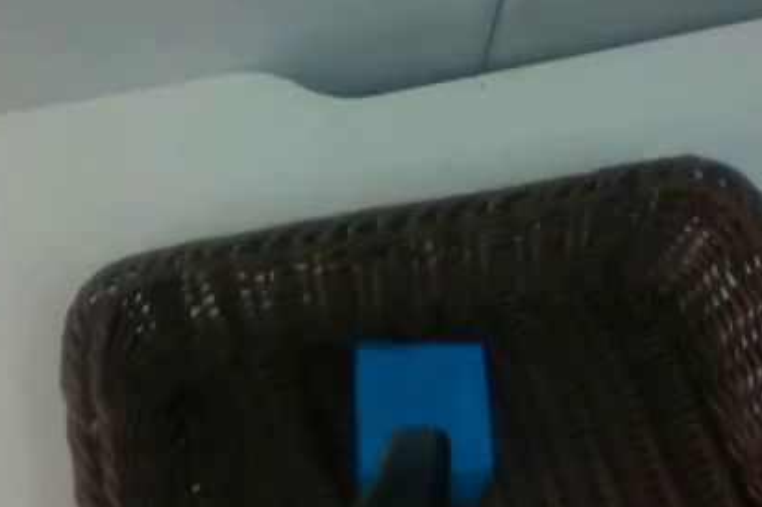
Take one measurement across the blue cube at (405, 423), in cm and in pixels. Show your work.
Actual span ~ 5.0 cm
Edges: (356, 423), (491, 423)
Apparent span = 491 - 356 = 135 px
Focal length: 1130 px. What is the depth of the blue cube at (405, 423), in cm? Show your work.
Depth = focal length * actual span / apparent span = 1130 * 5.0 / 135 = 41.9 cm
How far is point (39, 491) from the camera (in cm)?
46.0
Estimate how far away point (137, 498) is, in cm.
40.8
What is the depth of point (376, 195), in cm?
53.8
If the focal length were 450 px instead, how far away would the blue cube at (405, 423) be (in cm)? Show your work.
Depth = focal length * actual span / apparent span = 450 * 5.0 / 135 = 16.7 cm
